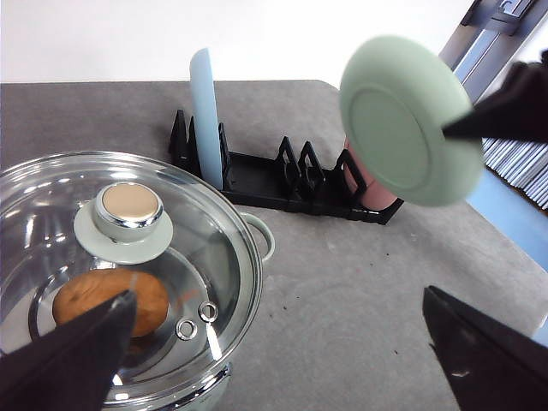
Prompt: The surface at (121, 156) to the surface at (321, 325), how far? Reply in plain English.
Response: I'd say 12.7 inches.

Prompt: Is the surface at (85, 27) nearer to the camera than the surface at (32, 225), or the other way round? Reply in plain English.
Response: The surface at (32, 225) is closer.

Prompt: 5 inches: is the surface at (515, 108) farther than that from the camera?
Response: Yes

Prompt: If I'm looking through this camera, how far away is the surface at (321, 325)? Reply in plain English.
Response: It's about 20.3 inches away.

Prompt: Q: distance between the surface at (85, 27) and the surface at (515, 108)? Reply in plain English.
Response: I get 25.6 inches.

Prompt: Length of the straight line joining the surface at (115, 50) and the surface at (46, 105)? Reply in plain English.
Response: Looks like 6.5 inches.

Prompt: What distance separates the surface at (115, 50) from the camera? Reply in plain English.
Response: Around 27.7 inches.

